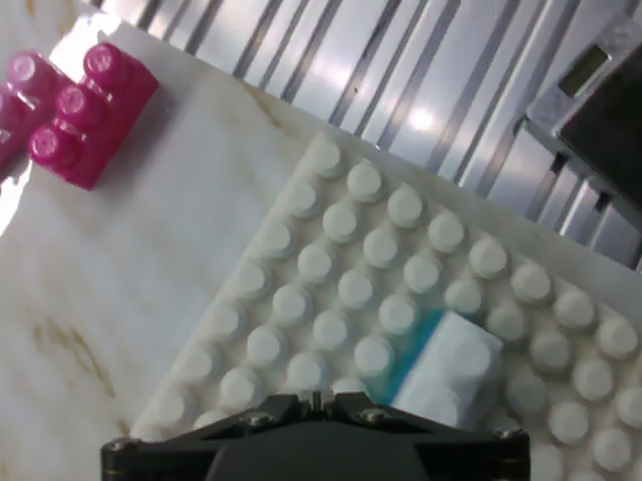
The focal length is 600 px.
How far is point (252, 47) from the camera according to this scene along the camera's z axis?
15.93 inches

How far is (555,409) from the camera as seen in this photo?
0.277 meters

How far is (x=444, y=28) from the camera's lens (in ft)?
1.291

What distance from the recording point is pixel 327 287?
0.300 meters
